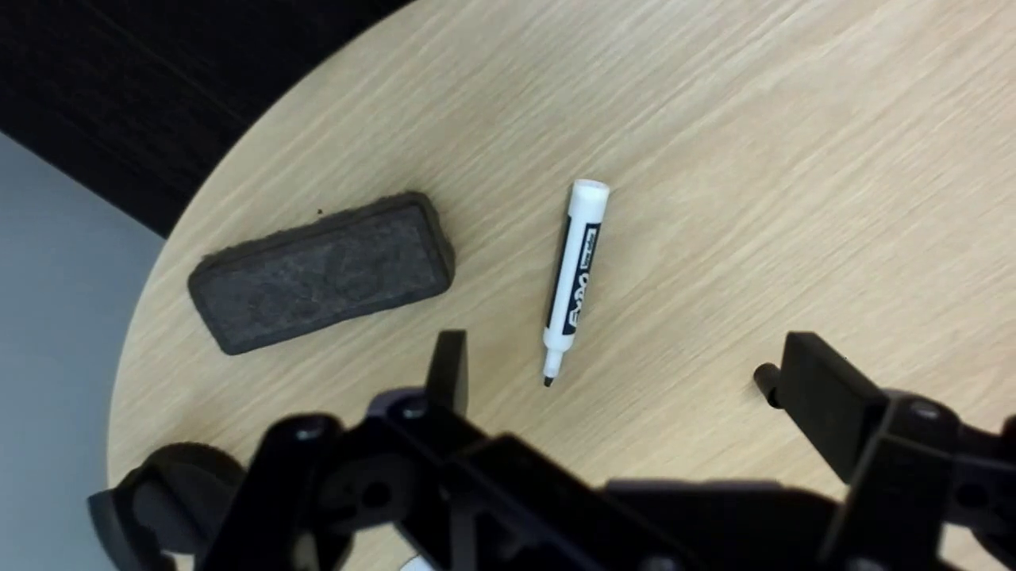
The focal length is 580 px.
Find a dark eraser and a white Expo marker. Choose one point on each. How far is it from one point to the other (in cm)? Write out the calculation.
Dark eraser: pixel (321, 273), depth: about 28.2 cm
White Expo marker: pixel (573, 277), depth: about 29.9 cm
Difference across the image: about 12.4 cm
Depth difference = 29.9 - 28.2 = 1.7 cm
Total distance = sqrt(difference across the image^2 + depth difference^2) = sqrt(12.4^2 + 1.7^2) = 12.5 cm
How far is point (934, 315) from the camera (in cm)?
33.5
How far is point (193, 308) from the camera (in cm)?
31.7
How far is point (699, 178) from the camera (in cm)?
30.1
